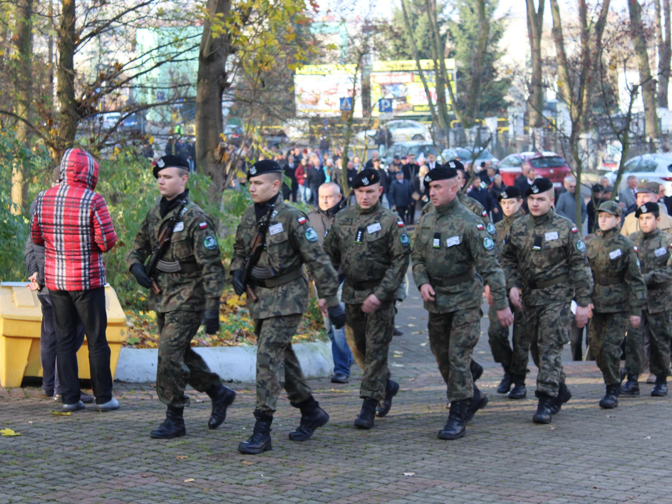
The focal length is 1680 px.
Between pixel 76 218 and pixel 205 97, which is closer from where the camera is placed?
pixel 76 218

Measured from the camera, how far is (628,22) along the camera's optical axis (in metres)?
40.8

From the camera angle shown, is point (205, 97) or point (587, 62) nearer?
point (205, 97)

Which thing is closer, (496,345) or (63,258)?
(63,258)

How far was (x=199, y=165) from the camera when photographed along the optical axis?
80.5 feet

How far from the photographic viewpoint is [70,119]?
2448 cm

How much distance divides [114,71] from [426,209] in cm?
1021

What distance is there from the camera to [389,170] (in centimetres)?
5339

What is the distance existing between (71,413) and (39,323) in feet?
3.96

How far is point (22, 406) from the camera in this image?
13.4 m

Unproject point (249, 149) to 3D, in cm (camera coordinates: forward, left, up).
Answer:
(2660, 137, 163)

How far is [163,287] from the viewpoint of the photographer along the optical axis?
39.1 feet

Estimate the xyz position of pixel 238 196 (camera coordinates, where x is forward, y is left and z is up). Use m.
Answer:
(23.05, 1.34, 0.76)

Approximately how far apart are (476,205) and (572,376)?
2.13 meters

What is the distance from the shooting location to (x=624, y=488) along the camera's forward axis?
10.2m

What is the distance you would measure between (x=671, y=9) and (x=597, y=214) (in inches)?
2458

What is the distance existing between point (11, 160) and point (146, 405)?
531cm

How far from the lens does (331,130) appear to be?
138 feet

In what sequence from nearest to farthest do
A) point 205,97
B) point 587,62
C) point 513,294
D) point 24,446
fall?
1. point 24,446
2. point 513,294
3. point 205,97
4. point 587,62

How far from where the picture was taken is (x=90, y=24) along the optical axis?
24.4 meters

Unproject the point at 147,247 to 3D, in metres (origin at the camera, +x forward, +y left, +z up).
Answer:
(12.30, 1.38, 0.03)

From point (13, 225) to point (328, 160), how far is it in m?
39.2

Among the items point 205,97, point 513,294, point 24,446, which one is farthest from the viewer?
point 205,97
